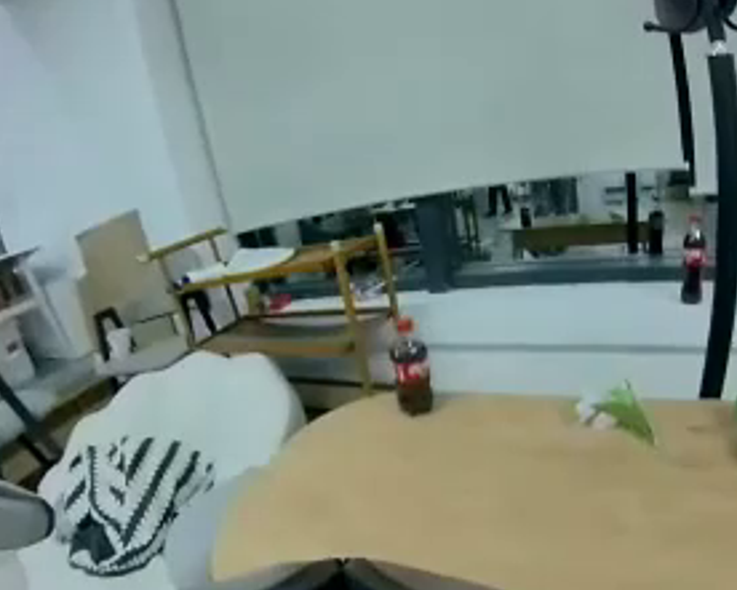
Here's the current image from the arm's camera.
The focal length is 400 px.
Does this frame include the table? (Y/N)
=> Y
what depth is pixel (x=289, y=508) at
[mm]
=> 465 millimeters
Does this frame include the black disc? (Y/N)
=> N
